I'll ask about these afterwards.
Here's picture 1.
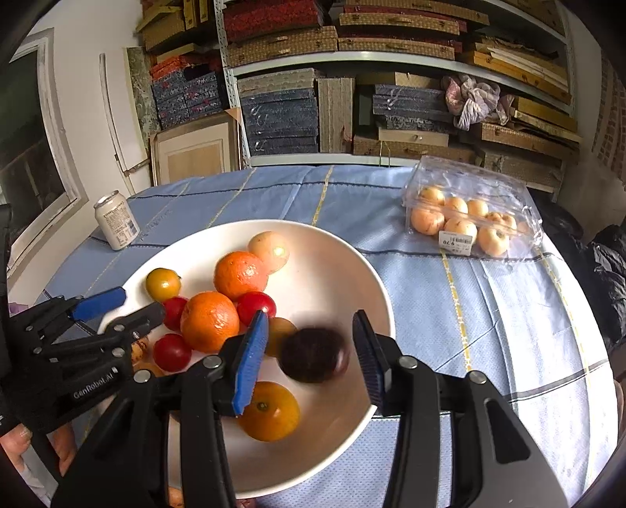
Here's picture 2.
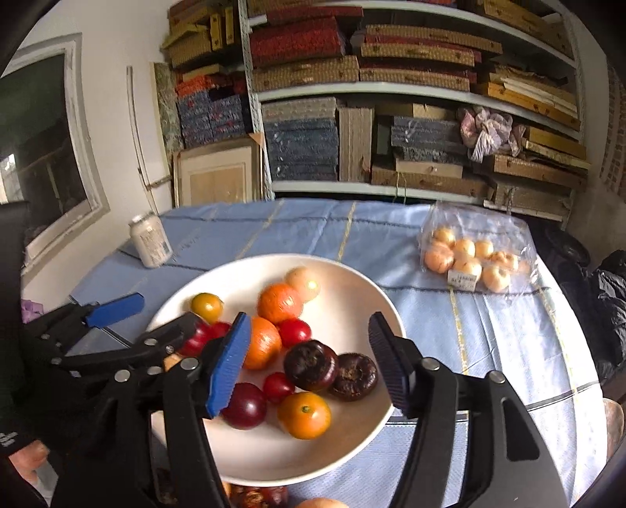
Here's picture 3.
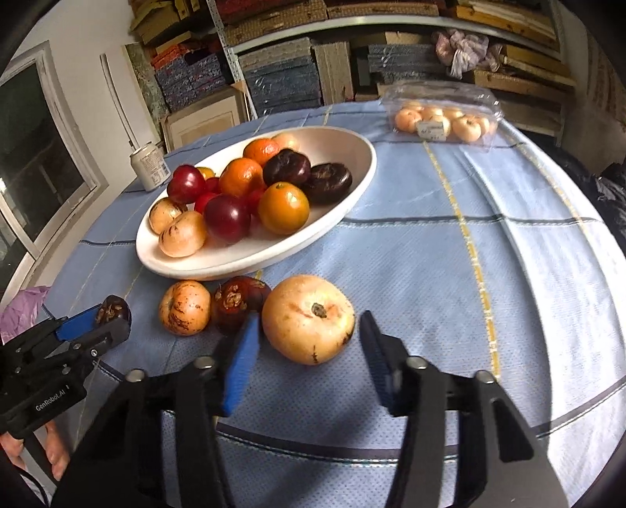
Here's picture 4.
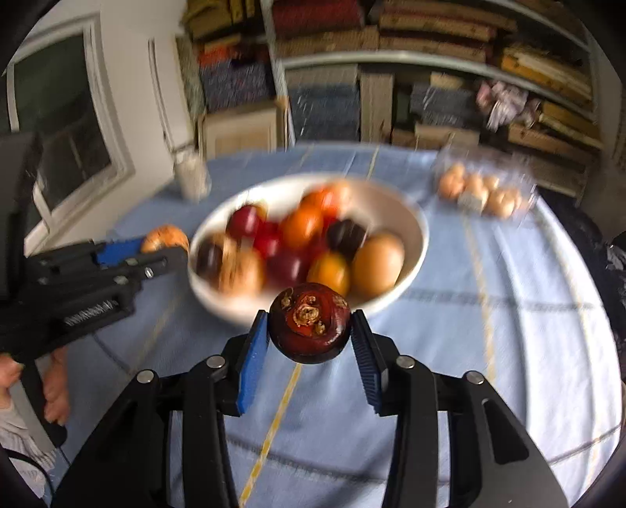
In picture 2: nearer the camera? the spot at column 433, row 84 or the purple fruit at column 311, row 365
purple fruit at column 311, row 365
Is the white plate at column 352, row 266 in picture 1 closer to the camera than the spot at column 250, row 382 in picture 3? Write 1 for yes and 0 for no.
0
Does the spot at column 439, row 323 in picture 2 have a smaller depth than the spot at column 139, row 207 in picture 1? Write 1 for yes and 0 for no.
1
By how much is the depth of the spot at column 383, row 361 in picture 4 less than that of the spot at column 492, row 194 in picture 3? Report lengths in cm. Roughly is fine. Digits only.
10
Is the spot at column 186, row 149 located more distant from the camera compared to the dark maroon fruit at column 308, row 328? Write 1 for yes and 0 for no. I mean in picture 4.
1
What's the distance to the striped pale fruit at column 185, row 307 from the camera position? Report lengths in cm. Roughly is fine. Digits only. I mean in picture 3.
13
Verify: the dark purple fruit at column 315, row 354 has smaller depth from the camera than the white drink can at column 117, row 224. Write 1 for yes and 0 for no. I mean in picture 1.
1
